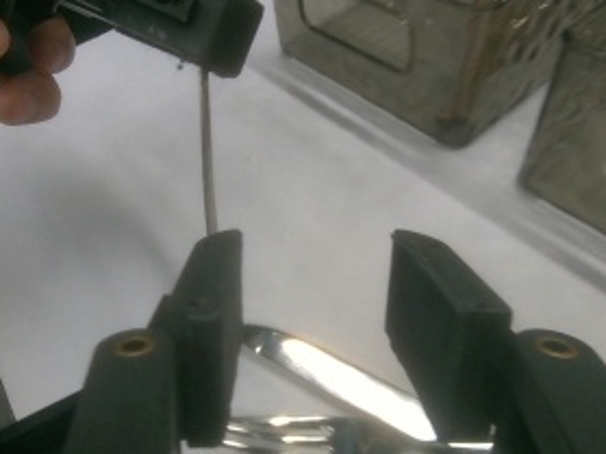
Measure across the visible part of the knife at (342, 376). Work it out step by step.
Actual size ≈ 1.3 cm
Opposite edges: (332, 397), (348, 366)
Size in pixels = √((348 - 332)² + (397 - 366)²) = 35 px
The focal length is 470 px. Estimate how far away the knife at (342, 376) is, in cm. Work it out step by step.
Depth = focal length · actual size / size in pixels = 470 · 1.3 / 35 = 17.5 cm
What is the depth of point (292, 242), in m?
0.225
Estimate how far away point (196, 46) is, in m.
0.141
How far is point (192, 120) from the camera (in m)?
0.291
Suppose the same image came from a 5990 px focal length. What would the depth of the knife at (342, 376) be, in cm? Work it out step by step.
Depth = focal length · actual size / size in pixels = 5990 · 1.3 / 35 = 222.5 cm
